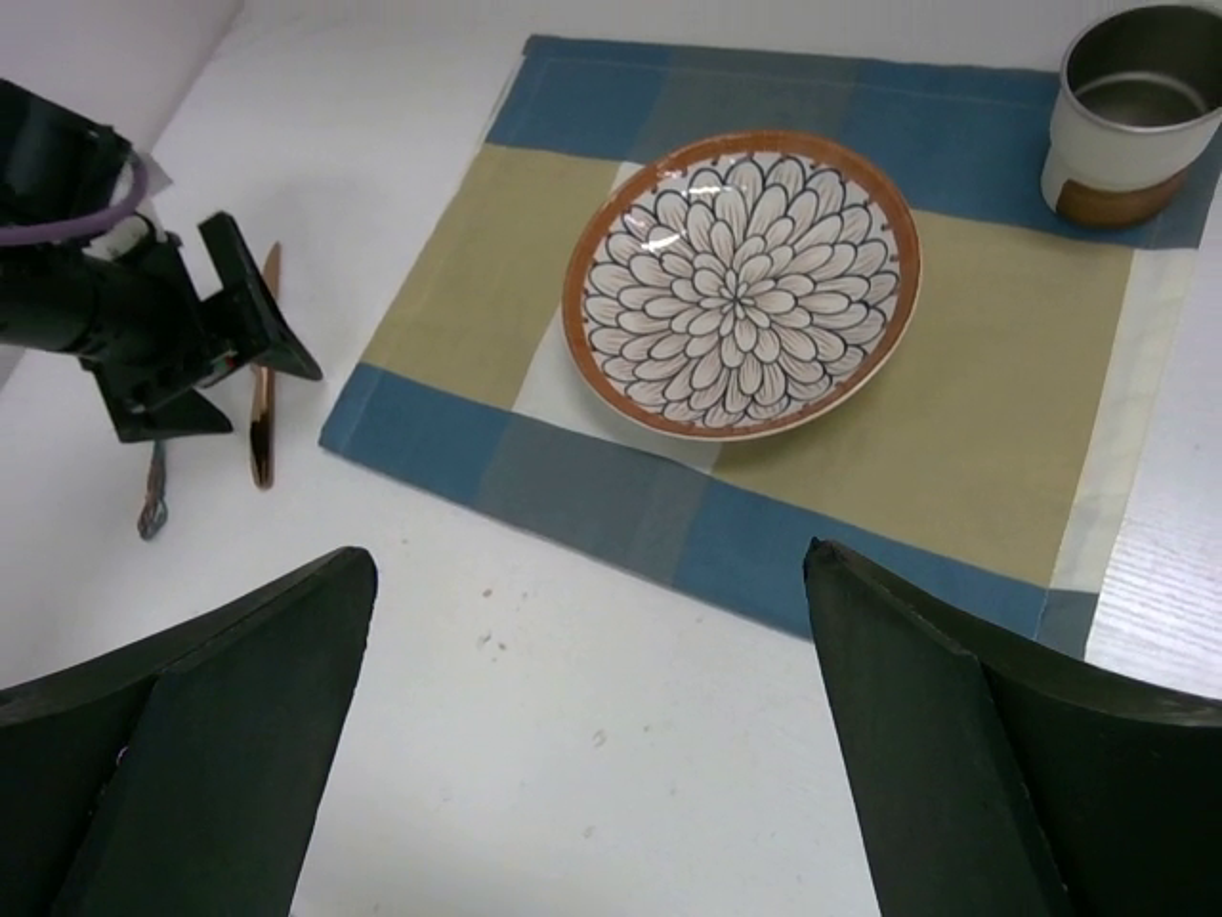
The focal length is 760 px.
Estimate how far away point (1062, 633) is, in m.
0.350
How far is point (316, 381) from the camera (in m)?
0.545
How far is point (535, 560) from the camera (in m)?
0.446
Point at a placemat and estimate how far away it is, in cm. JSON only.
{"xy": [978, 469], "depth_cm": 38.6}
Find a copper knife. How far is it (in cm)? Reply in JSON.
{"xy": [264, 472], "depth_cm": 53.0}
